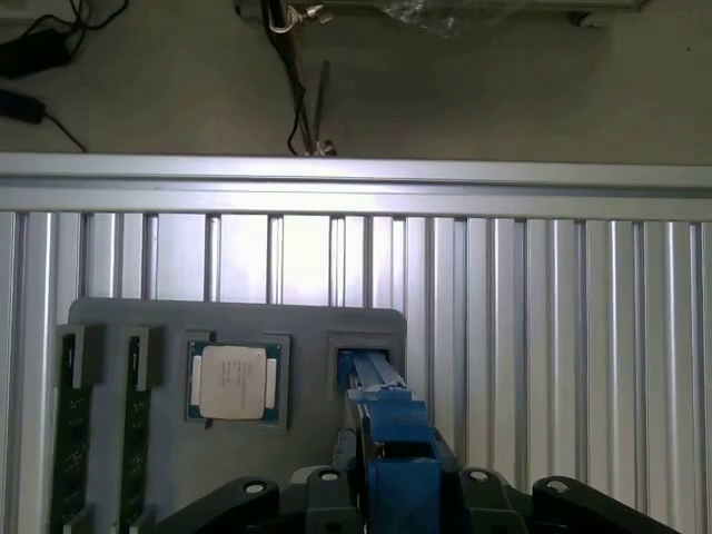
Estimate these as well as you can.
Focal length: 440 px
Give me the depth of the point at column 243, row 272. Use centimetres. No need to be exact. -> About 28 centimetres.
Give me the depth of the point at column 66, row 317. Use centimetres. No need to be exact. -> About 27 centimetres.
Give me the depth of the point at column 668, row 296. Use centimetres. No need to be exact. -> About 29 centimetres.
